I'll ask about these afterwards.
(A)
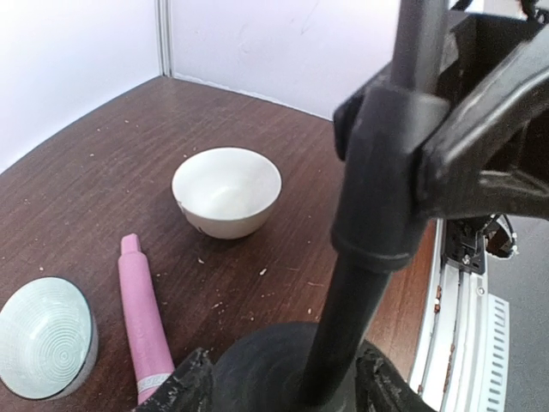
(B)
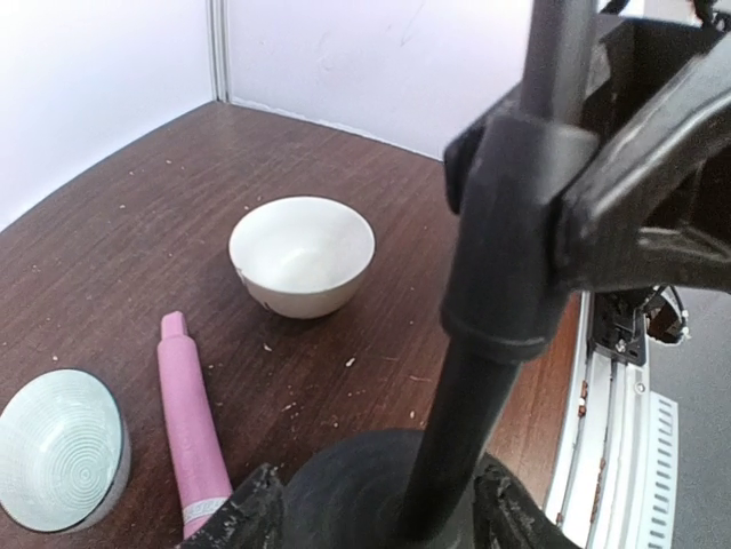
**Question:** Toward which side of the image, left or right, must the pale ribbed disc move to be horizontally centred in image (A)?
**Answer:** Right.

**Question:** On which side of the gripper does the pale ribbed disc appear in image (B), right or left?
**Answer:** Left.

